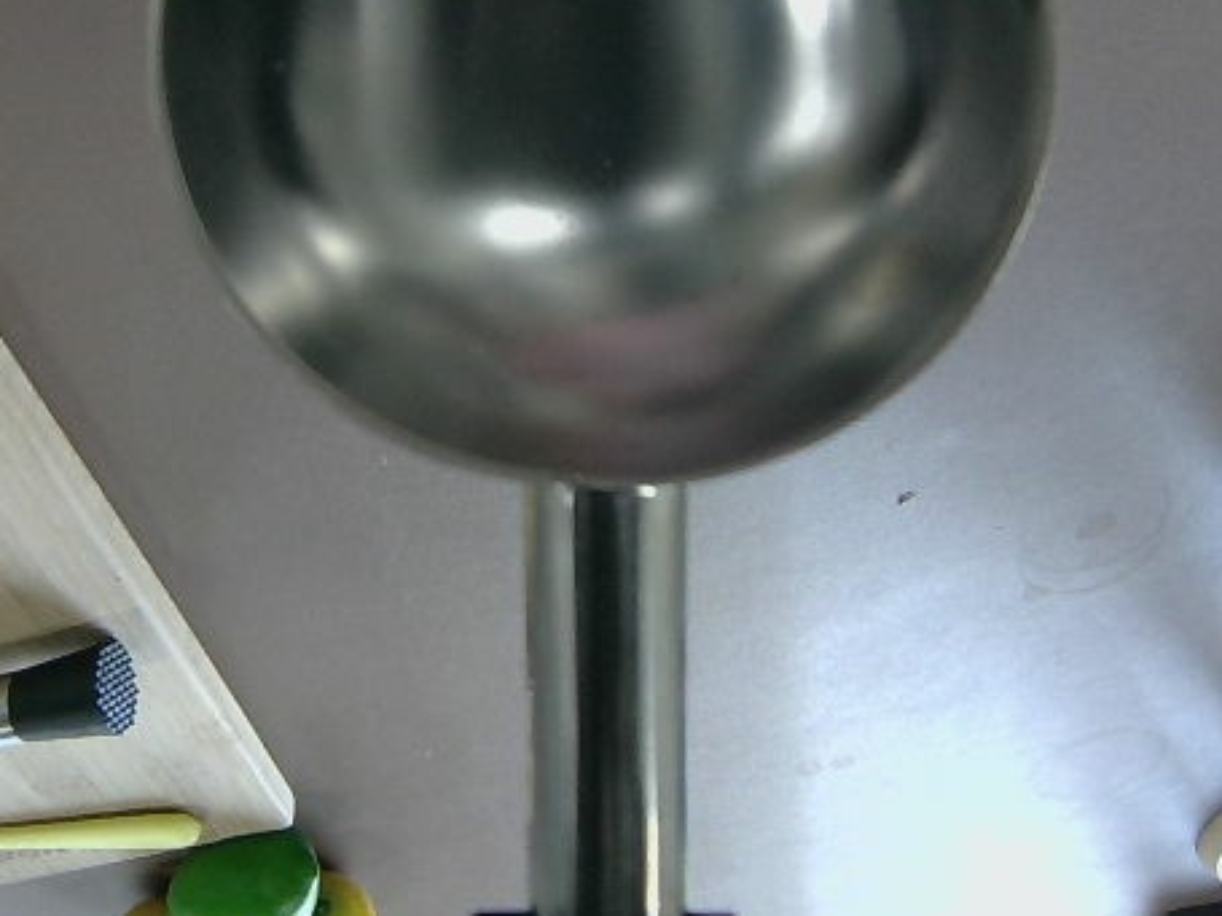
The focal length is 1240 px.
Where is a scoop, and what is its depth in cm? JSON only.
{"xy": [605, 1], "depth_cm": 11.7}
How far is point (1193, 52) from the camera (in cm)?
34.2
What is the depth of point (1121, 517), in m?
0.479
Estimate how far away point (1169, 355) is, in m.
0.421
